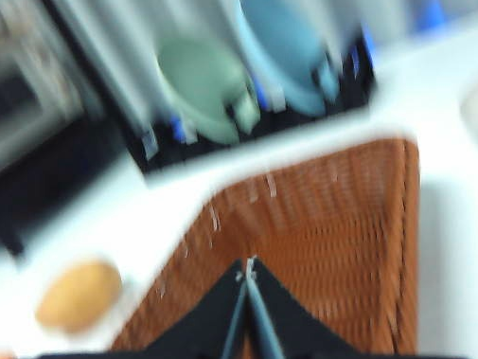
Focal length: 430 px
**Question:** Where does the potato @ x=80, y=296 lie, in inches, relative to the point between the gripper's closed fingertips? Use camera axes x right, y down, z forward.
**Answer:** (-6.2, 2.9, 11.1)

